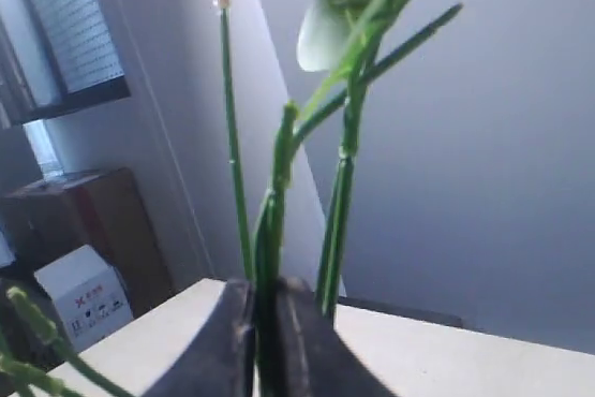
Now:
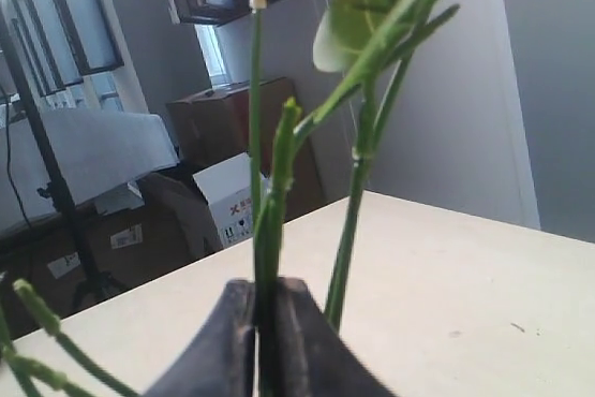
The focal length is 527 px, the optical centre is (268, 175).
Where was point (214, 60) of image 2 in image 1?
[44, 147]
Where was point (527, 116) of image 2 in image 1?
[324, 203]
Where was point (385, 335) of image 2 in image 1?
out of view
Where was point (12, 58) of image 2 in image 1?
out of view
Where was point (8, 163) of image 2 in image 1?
out of view
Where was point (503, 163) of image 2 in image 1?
[312, 239]
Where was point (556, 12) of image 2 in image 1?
[331, 129]
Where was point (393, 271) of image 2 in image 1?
hidden
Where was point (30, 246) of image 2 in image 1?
out of view
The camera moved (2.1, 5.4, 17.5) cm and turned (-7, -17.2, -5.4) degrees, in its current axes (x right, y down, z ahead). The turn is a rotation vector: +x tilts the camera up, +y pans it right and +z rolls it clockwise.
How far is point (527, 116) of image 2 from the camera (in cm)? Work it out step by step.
In image 1: (324, 203)
Lens distortion: small
Corrected for the turn = (324, 203) rotated by (7, 17.2, 5.4) degrees = (495, 151)
Disparity in y = 151 - 116 = 35 px
Pixels from centre = 151 - 175 = -24 px
Depth = (focal length × move down - pixels from centre × move ahead) / disparity = (527 × 5.4 - (-24) × 17.5) / 35 = (2845.8 - (-420)) / 35 = 3265.8 / 35 = 93.3 cm
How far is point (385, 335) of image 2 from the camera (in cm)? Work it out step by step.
In image 1: out of view, so can't triangulate
Depth ≈ 47.9 cm
